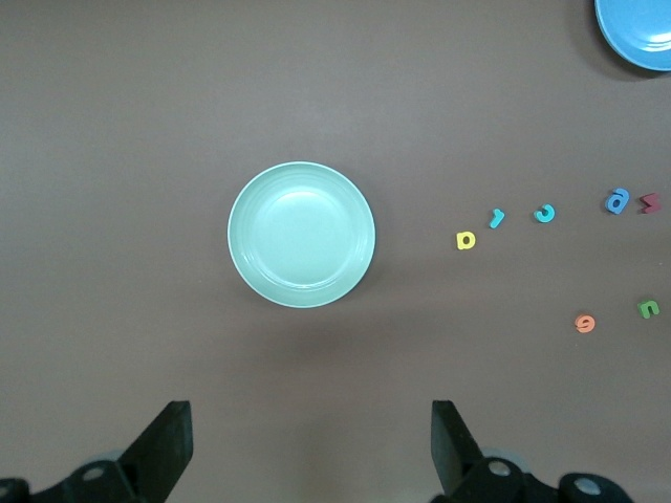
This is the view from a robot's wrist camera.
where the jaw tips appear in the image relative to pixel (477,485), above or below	above
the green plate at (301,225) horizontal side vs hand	left
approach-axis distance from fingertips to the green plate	0.404 m
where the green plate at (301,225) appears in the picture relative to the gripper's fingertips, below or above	above
